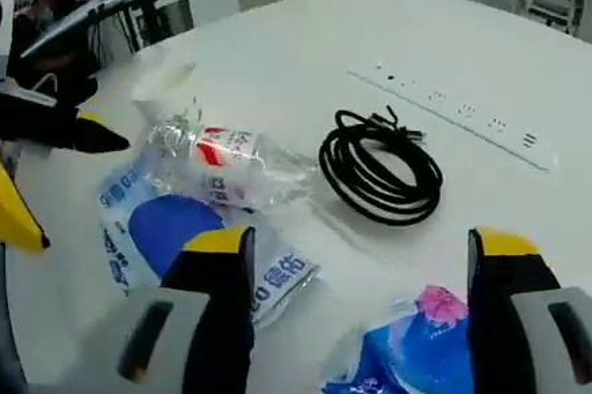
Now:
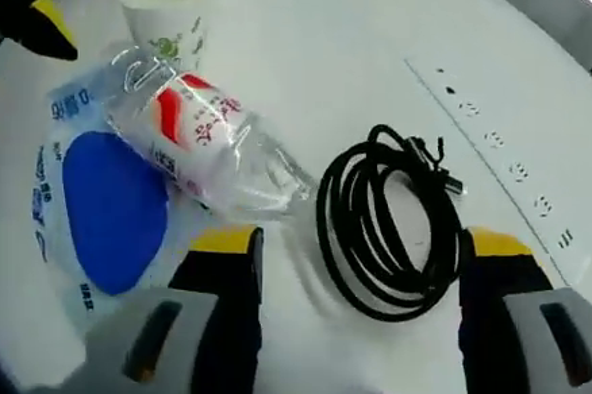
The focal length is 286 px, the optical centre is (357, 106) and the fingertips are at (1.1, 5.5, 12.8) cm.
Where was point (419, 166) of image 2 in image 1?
[383, 131]
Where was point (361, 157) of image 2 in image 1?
[337, 139]
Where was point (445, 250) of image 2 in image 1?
[425, 169]
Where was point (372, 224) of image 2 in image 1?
[364, 170]
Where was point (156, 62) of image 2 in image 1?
[178, 132]
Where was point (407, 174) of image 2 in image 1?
[377, 139]
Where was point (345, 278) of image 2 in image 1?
[363, 206]
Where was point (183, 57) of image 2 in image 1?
[192, 125]
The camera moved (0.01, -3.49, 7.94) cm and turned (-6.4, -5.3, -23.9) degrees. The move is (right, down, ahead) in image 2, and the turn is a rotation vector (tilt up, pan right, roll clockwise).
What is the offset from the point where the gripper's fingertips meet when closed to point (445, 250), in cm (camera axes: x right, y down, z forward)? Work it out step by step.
Match in image 1: (425, 169)
Lens distortion: too large to triangulate
Depth by eye ~ 14.9 cm
Right of the camera ~ 5.2 cm
Down from the camera ~ 8.6 cm
Offset = (right, down, depth) - fingertips = (5.2, 8.6, 14.9) - (1.1, 5.5, 12.8) = (4.1, 3.1, 2.1) cm
Between the fingers? no
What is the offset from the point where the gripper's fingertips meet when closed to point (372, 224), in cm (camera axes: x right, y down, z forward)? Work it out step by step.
Match in image 1: (364, 170)
Lens distortion: too large to triangulate
Depth by eye ~ 13.4 cm
Right of the camera ~ 0.7 cm
Down from the camera ~ 5.9 cm
Offset = (right, down, depth) - fingertips = (0.7, 5.9, 13.4) - (1.1, 5.5, 12.8) = (-0.4, 0.4, 0.6) cm
Between the fingers? maybe
